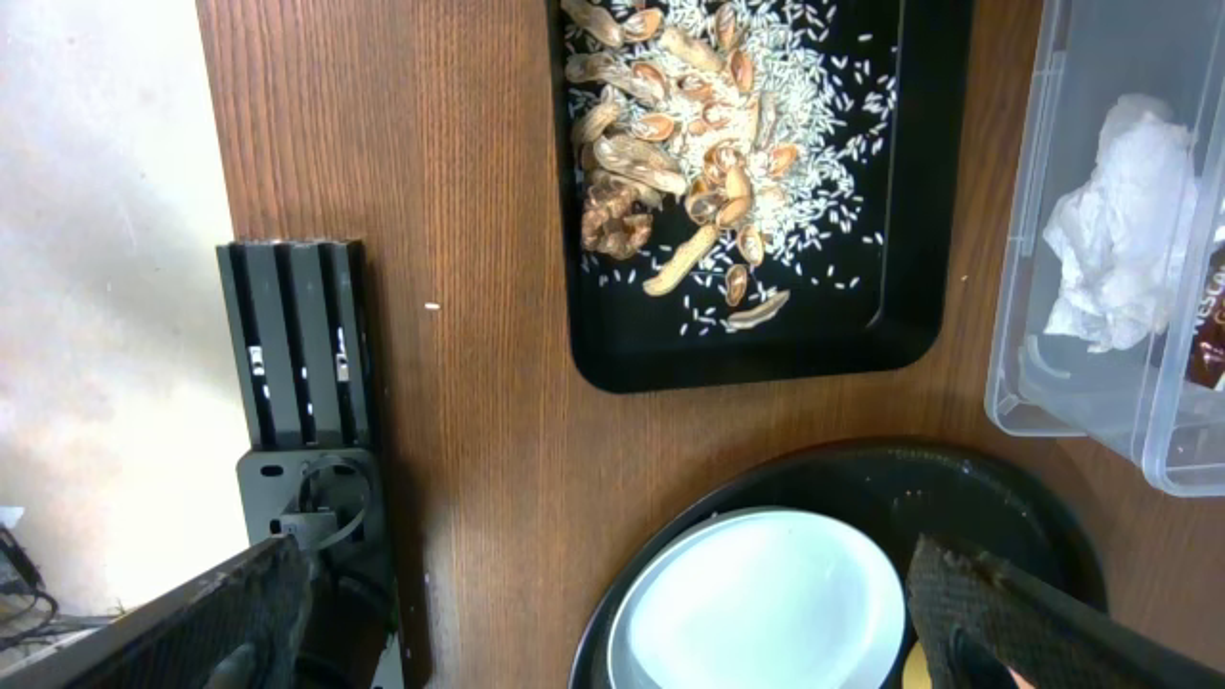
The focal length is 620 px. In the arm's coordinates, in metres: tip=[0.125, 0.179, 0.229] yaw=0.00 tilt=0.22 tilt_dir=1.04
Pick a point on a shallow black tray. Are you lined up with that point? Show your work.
Shallow black tray: pixel (904, 488)
Where the gripper would land: (559, 292)
Offset right in the picture ≈ 0.208 m
Offset up in the picture ≈ -0.124 m
Picture right, in the arm's axes = (cos(yaw), sin(yaw)) = (cos(0.00), sin(0.00)) = (1.000, 0.000)
Picture up, in the arm's axes = (-sin(yaw), cos(yaw)) = (0.000, 1.000)
Move = offset right × picture right + offset up × picture up = 0.208 × (1.000, 0.000) + (-0.124) × (0.000, 1.000) = (0.208, -0.124) m
New position = tip + move = (0.125, 0.179) + (0.208, -0.124) = (0.333, 0.055) m
Length of the move = √(0.208² + (-0.124)²) = 0.242 m
Lined up (within 0.02 m)? 0.242 ≥ 0.02, so no
